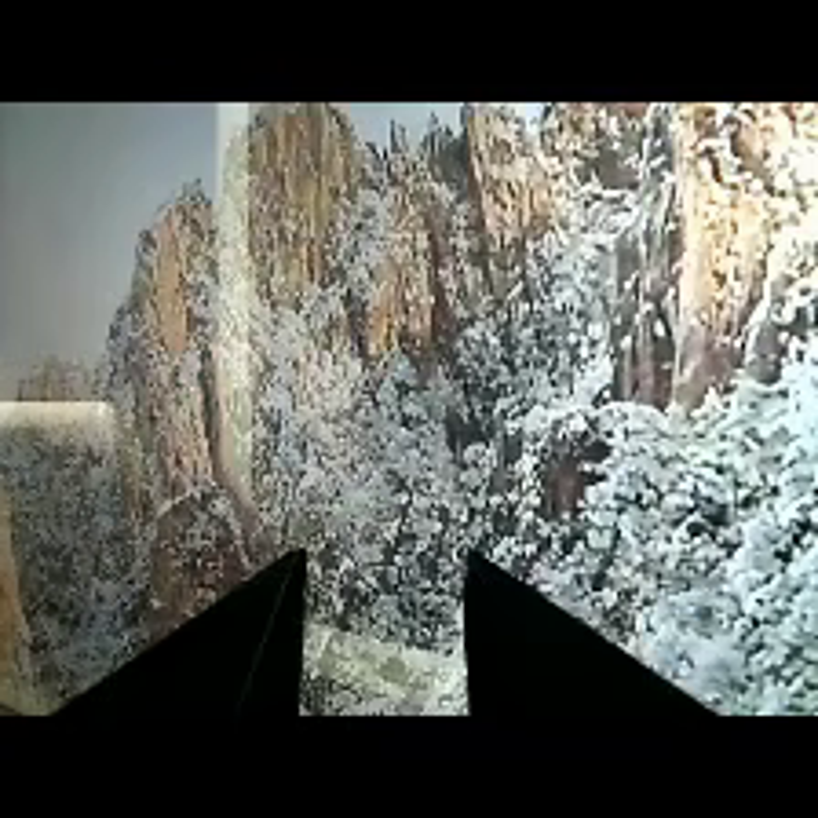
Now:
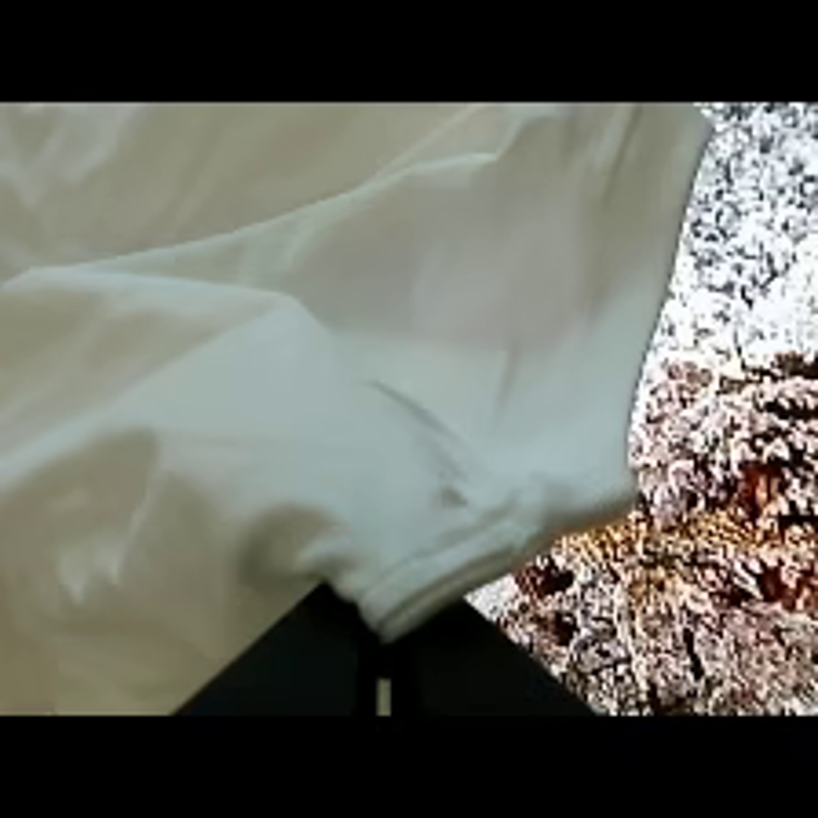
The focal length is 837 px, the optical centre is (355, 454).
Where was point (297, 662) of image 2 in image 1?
on the gripper
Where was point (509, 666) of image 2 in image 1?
on the gripper
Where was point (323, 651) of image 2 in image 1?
on the gripper
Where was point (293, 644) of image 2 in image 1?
on the gripper
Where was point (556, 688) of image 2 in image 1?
on the gripper
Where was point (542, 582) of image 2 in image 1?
out of view
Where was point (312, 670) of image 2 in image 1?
on the gripper
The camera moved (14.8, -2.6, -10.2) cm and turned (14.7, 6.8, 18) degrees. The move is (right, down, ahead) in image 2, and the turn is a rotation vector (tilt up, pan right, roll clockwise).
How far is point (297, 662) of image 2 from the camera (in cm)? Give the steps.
In image 1: it moves with the camera, so can't triangulate
Estimated depth ≈ 11.0 cm
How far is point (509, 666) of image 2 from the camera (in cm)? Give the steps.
In image 1: it moves with the camera, so can't triangulate
Estimated depth ≈ 12.0 cm
